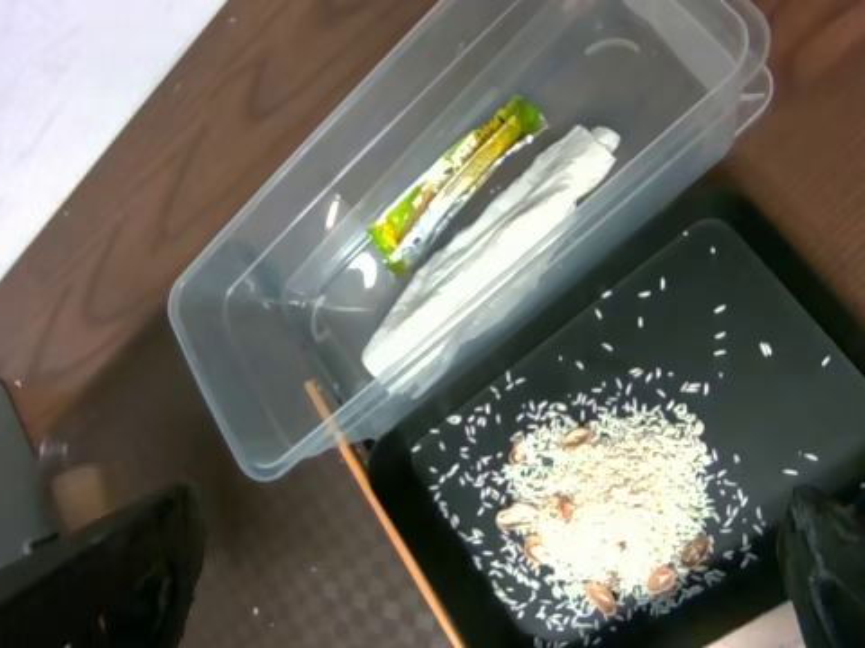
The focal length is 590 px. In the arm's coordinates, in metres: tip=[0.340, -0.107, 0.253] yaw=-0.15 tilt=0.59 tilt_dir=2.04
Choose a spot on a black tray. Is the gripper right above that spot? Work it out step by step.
Black tray: at (792, 402)
Spot straight below the gripper: (650, 399)
Gap right in the picture ≈ 0.074 m
Gap up in the picture ≈ 0.001 m
Picture right, in the arm's axes = (cos(yaw), sin(yaw)) = (cos(-0.15), sin(-0.15)) = (0.989, -0.149)
Picture up, in the arm's axes = (-sin(yaw), cos(yaw)) = (0.149, 0.989)
Move = gap right * picture right + gap up * picture up = 0.074 * (0.989, -0.149) + 0.001 * (0.149, 0.989) = (0.073, -0.010) m
New position = tip + move = (0.340, -0.107) + (0.073, -0.010) = (0.413, -0.117) m
Distance to move = sqrt(0.073^2 + (-0.010)^2) = 0.074 m
Lined up (within 0.02 m)? 0.074 >= 0.02, so no
